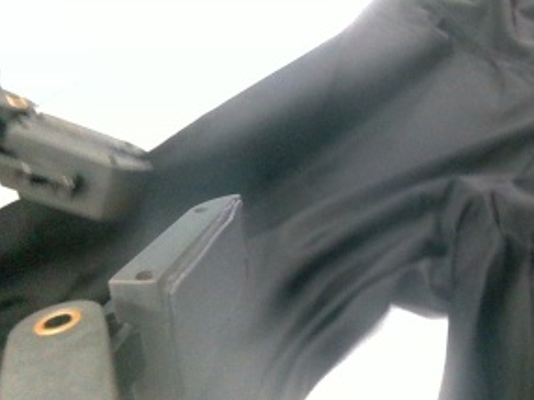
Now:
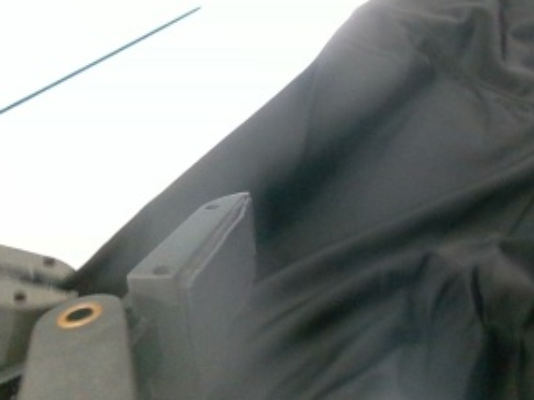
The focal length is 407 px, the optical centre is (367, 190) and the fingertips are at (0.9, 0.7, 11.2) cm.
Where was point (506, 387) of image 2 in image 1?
[518, 287]
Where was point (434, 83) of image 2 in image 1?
[452, 55]
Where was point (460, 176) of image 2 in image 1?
[476, 129]
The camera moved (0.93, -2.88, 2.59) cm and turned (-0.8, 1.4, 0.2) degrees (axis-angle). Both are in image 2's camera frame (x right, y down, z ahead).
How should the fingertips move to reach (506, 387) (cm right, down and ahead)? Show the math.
Same point in image 1: (518, 287)
Lens distortion: small
Without the rotation = (518, 287) rotated by (0.8, -1.4, -0.2) degrees = (507, 280)
Shift in y = 280 - 387 = -107 px
Pixels from centre = 280 - 190 = 90 px
Depth = (focal length * move down - pixels from centre * move ahead) / shift = (407 * (-2.88) - 90 * 2.59) / (-107) = (-1172.16 - 233.1) / (-107) = -1405.26 / (-107) = 13.1 cm
Right of the camera = (x - centre x) * depth / focal length = (506 - 367) * 13.1 / 407 = 4.5 cm
Down from the camera = (y - centre y) * depth / focal length = (387 - 190) * 13.1 / 407 = 6.3 cm
Offset = (right, down, depth) - fingertips = (4.5, 6.3, 13.1) - (0.9, 0.7, 11.2) = (3.6, 5.6, 1.9) cm
Between the fingers? no
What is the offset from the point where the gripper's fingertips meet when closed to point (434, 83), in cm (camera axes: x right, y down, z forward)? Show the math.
Same point in image 1: (452, 55)
Lens distortion: small
Without the rotation = (452, 55) rotated by (0.8, -1.4, -0.2) degrees = (442, 49)
Shift in y = 49 - 83 = -34 px
Pixels from centre = 49 - 190 = -141 px
Depth = (focal length * move down - pixels from centre * move ahead) / shift = (407 * (-2.88) - (-141) * 2.59) / (-34) = (-1172.16 - (-365.19)) / (-34) = -806.97 / (-34) = 23.7 cm
Right of the camera = (x - centre x) * depth / focal length = (434 - 367) * 23.7 / 407 = 3.9 cm
Down from the camera = (y - centre y) * depth / focal length = (83 - 190) * 23.7 / 407 = -6.2 cm
Offset = (right, down, depth) - fingertips = (3.9, -6.2, 23.7) - (0.9, 0.7, 11.2) = (3.0, -6.9, 12.5) cm
Between the fingers? no
